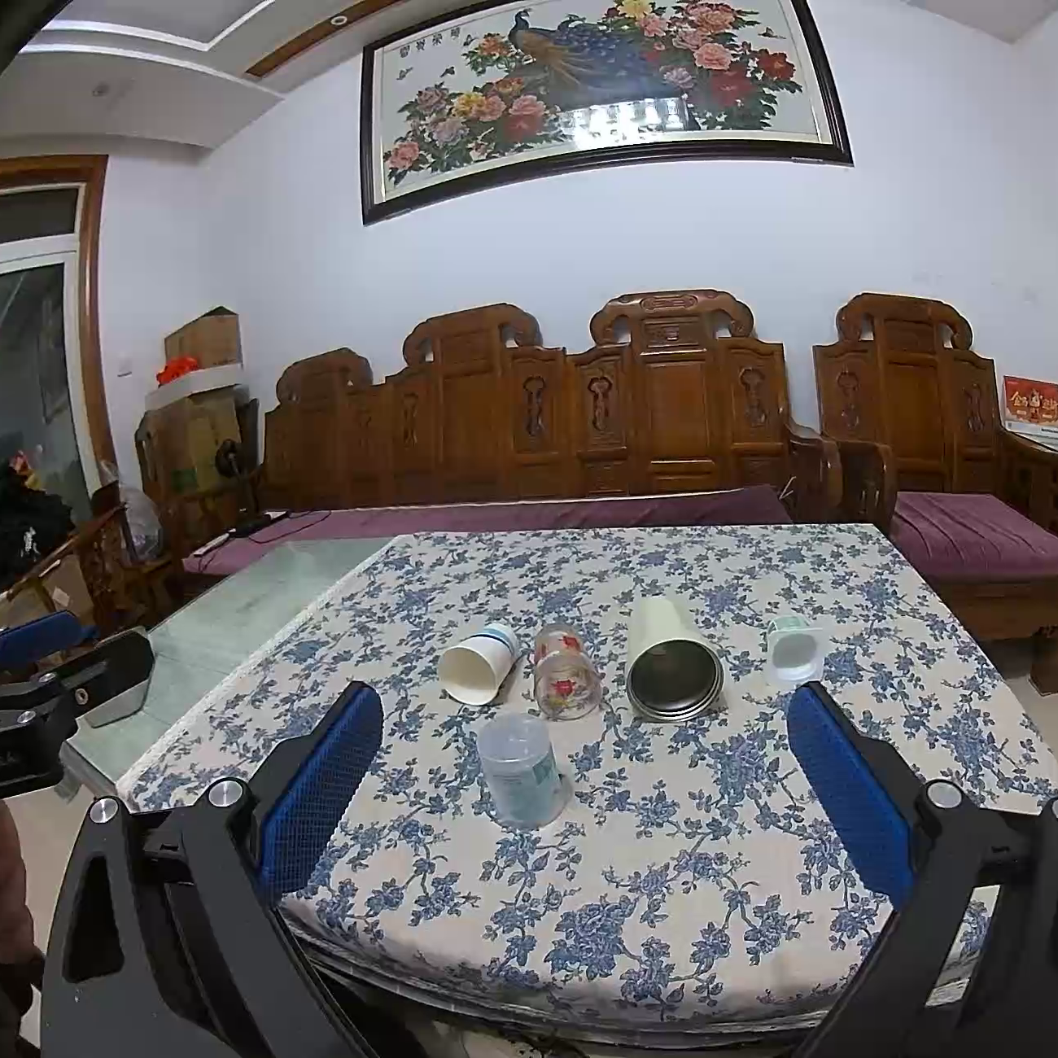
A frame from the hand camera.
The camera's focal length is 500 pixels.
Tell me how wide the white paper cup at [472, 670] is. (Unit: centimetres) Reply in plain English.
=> It measures about 6.4 cm.
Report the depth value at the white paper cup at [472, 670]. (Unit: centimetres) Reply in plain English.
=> 49.9 cm.
